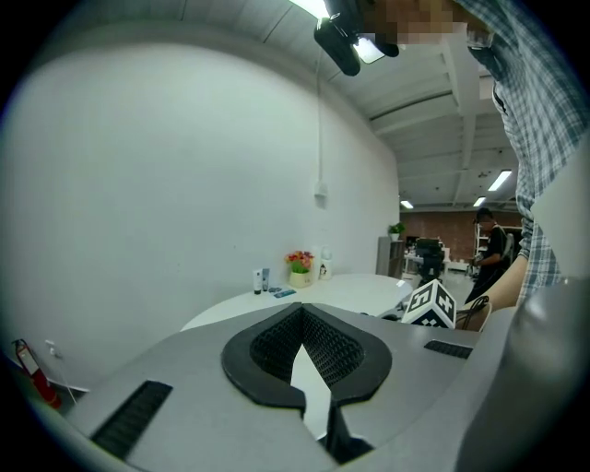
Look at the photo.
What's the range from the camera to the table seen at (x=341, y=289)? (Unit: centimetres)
71.3 centimetres.

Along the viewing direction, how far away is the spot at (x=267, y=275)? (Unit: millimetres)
650 millimetres from the camera.

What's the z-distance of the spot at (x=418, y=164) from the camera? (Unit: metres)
Maybe 2.439 metres.

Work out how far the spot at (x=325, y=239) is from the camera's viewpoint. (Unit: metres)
0.986 metres from the camera.

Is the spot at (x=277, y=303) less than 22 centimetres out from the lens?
Nope.

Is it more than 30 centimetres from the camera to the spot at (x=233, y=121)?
Yep.

